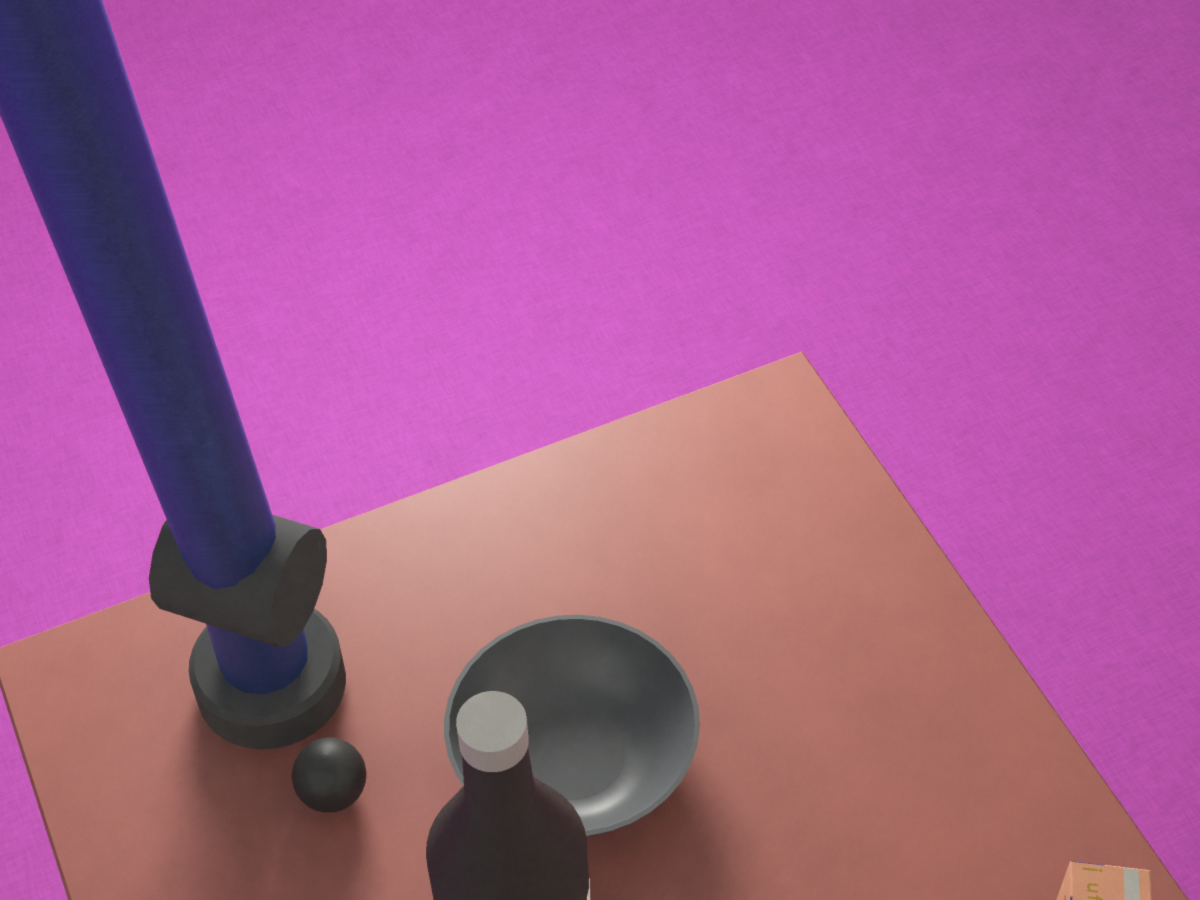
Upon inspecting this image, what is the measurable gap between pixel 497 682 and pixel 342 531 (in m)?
0.168

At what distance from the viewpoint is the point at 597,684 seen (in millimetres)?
1203

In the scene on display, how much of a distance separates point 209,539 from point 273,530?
4.8 cm

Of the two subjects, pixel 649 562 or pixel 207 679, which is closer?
pixel 207 679

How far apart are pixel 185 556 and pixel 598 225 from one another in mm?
1489

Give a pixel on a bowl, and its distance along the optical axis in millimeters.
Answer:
(590, 713), 1196 millimeters

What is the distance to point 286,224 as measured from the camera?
99.15 inches

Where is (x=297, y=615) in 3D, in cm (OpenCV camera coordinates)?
(-16.9, 9.3, 111.9)

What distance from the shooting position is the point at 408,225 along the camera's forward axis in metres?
2.513

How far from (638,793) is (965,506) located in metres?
1.143

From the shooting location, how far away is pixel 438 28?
275.0 centimetres

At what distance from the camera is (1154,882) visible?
3.692ft

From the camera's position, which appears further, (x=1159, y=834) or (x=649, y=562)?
(x=1159, y=834)

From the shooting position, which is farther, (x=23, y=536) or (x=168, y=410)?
(x=23, y=536)

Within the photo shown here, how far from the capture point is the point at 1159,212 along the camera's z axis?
2.502 m

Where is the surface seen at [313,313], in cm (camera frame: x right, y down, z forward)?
(-34.7, -16.5, 242.3)

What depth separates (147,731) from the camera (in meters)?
1.199

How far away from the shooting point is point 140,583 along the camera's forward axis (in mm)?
2178
